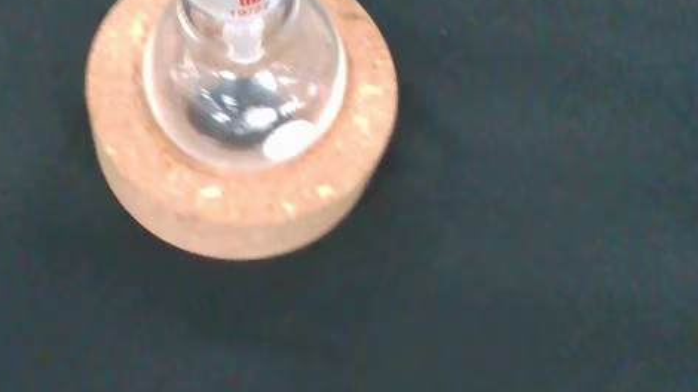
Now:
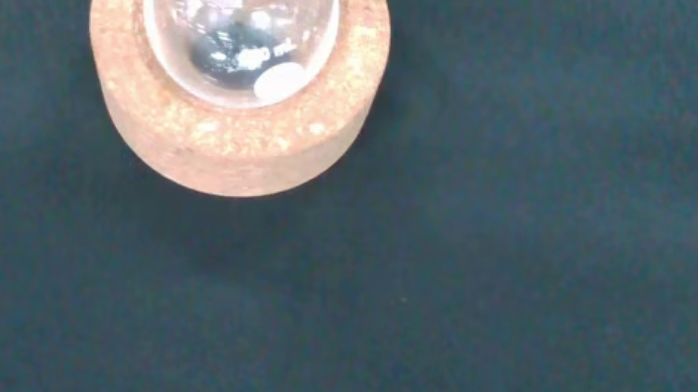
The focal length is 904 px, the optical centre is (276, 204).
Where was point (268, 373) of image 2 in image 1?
out of view
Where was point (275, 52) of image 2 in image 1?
[281, 112]
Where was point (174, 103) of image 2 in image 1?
[176, 167]
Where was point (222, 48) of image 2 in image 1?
[224, 110]
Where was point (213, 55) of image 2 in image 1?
[215, 117]
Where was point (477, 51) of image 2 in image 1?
[478, 102]
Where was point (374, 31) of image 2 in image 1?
[381, 90]
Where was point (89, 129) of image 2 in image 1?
[85, 191]
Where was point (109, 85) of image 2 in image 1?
[107, 150]
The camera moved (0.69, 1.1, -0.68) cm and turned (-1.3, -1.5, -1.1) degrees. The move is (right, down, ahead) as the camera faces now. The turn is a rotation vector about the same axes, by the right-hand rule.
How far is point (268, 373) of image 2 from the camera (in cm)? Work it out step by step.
Same point in image 1: out of view, so can't triangulate
Estimated depth ≈ 23.5 cm
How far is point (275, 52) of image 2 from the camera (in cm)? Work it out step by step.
Same point in image 1: (281, 112)
Lens distortion: small
Corrected for the turn = (281, 112) rotated by (1.3, 1.5, 1.1) degrees = (307, 92)
Parallax in y = 92 - 52 = 40 px
Pixels from centre = 92 - 204 = -112 px
Depth = (focal length · move down - pixels from centre · move ahead) / parallax = (904 · 1.1 - (-112) · (-0.68)) / 40 = (994.4 - 76.16) / 40 = 918.24 / 40 = 23.0 cm
